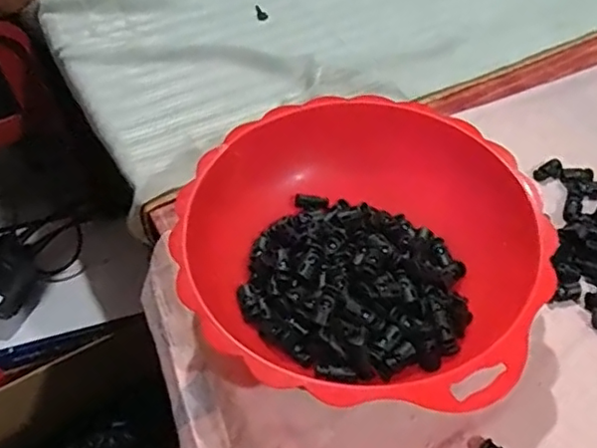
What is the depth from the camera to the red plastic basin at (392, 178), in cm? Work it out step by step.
Edges: (167, 244), (557, 244)
Actual size across the view ~ 27.9 cm
Apparent size = 557 - 167 = 390 px
Focal length ~ 590 px
Distance = focal length * actual size / apparent size = 590 * 27.9 / 390 = 42.2 cm
